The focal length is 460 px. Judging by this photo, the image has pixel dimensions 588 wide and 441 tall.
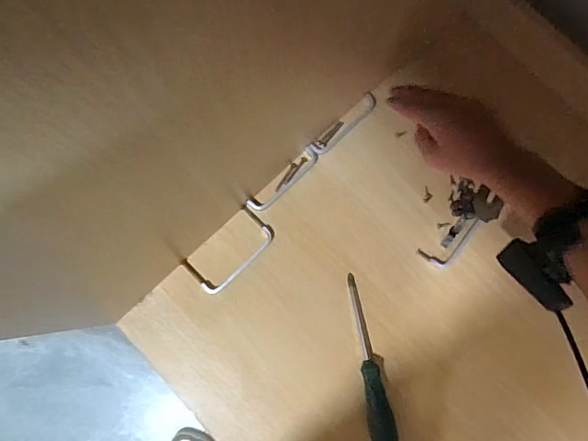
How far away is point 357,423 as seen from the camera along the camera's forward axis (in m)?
0.50

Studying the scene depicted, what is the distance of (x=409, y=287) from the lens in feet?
1.74

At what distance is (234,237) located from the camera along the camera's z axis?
1.768 feet

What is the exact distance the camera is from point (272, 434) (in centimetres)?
50.0

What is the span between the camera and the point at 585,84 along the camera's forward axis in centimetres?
53.3

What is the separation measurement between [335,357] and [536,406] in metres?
0.23

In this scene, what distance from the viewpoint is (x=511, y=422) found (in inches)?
20.02

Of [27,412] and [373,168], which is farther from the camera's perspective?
[27,412]

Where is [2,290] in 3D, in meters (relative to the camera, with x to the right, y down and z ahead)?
(-0.277, 0.066, 0.432)

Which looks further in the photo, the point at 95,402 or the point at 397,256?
the point at 95,402

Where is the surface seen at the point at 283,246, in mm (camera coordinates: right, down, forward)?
(-12, 30, 536)

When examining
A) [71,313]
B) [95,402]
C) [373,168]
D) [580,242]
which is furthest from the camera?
[95,402]

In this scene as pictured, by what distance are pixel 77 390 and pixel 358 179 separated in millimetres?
1053

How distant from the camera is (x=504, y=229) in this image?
1.754 feet

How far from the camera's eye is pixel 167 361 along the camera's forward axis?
20.26 inches

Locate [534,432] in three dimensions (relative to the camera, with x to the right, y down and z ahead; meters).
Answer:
(0.267, 0.236, 0.507)

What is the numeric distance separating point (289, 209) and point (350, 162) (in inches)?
3.76

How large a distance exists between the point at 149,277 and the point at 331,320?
0.22 metres

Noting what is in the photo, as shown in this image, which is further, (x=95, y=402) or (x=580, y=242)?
(x=95, y=402)

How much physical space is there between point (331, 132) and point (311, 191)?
7.9cm

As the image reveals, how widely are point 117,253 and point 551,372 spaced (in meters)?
0.51

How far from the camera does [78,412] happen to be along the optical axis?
119.8 centimetres

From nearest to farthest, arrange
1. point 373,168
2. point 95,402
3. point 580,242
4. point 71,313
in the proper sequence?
1. point 580,242
2. point 71,313
3. point 373,168
4. point 95,402
